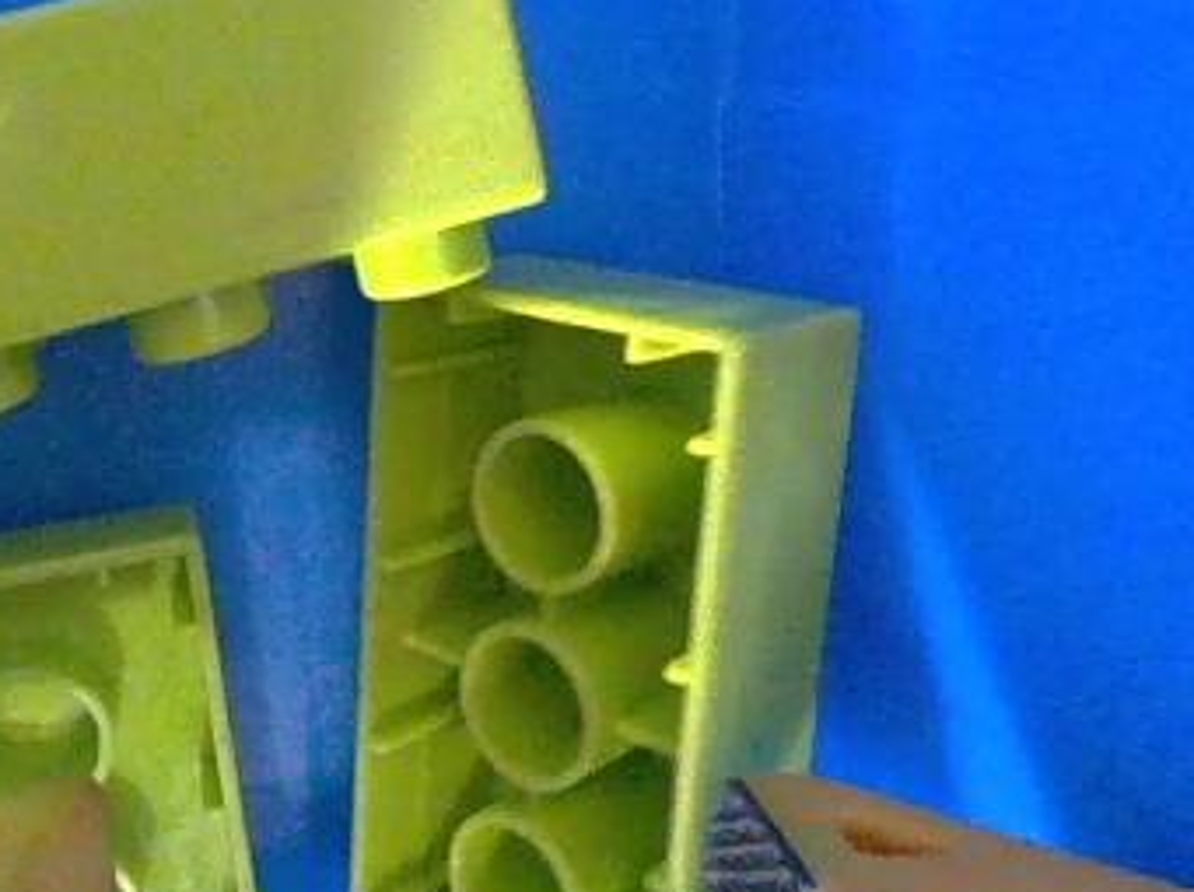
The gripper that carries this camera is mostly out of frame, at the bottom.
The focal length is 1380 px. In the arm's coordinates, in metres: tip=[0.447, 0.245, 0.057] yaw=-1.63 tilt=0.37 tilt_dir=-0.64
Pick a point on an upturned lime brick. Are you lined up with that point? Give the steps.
Upturned lime brick: pixel (604, 645)
Spot straight below the gripper: (362, 727)
Error right in the image: about 0.015 m
Error up in the image: about 0.011 m
Image right, in the arm's axes = (cos(yaw), sin(yaw)) = (cos(-1.63), sin(-1.63)) = (-0.059, -0.998)
Image up, in the arm's axes = (-sin(yaw), cos(yaw)) = (0.998, -0.059)
Move = error right * image right + error up * image up = 0.015 * (-0.059, -0.998) + 0.011 * (0.998, -0.059) = (0.010, -0.016) m
New position = tip + move = (0.447, 0.245) + (0.010, -0.016) = (0.457, 0.229) m
Distance to move = sqrt(0.010^2 + (-0.016)^2) = 0.019 m
Lined up (within 0.02 m)? 0.019 < 0.02, so yes
